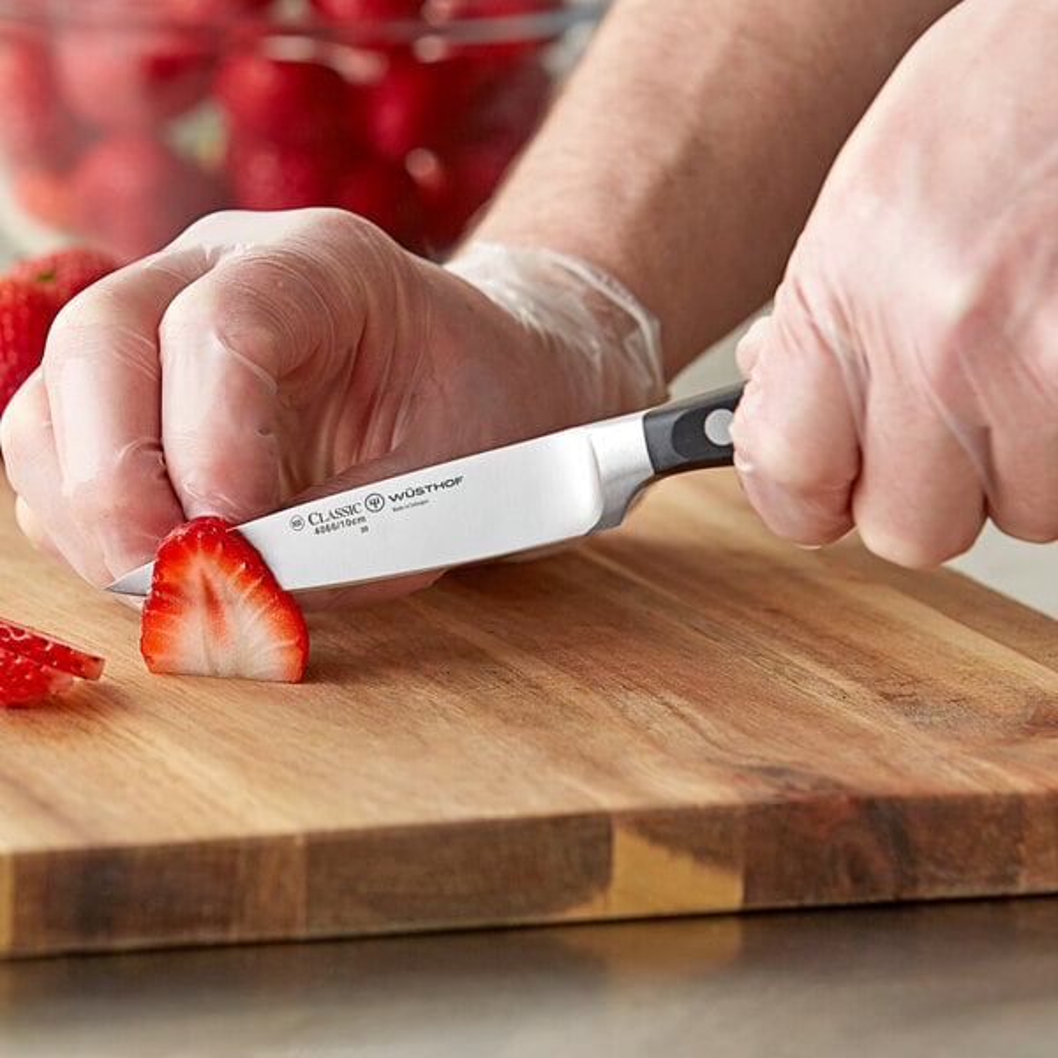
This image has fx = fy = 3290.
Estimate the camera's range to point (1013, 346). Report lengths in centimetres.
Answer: It's about 57.7 cm away.
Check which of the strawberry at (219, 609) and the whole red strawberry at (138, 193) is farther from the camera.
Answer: The whole red strawberry is farther.
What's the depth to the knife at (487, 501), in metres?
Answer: Its depth is about 0.640 m.
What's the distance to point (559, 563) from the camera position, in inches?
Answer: It's 28.7 in away.
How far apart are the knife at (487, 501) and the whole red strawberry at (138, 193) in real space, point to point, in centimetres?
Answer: Roughly 28.8 cm in a straight line.
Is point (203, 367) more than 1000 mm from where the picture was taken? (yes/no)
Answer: No.
